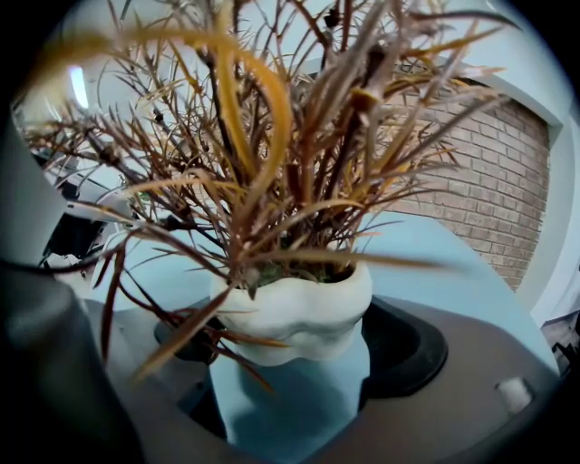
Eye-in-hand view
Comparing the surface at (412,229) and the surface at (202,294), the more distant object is the surface at (412,229).
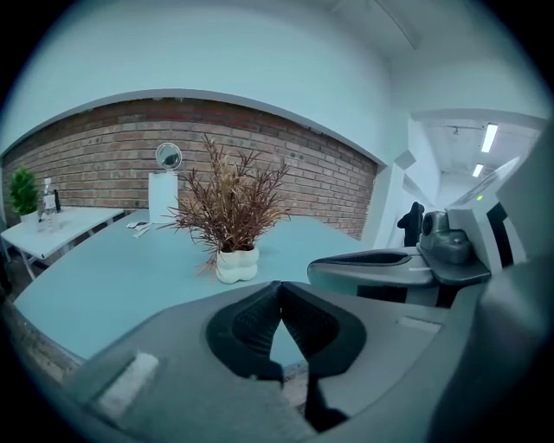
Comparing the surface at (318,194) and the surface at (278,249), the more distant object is the surface at (318,194).
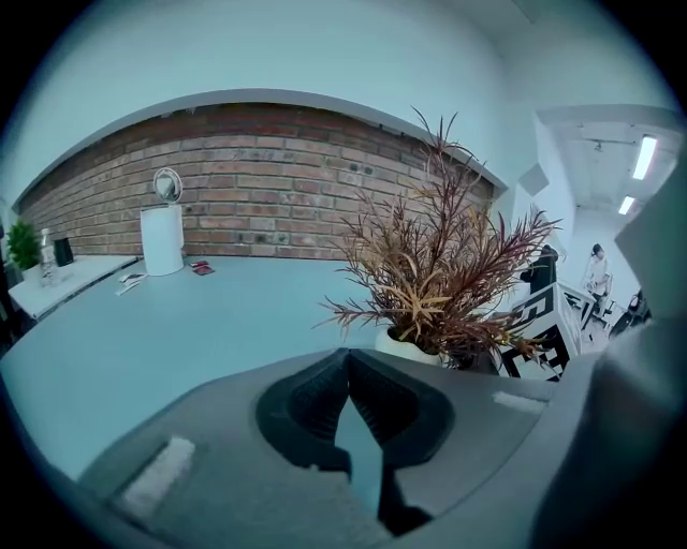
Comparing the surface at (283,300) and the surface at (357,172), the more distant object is the surface at (357,172).
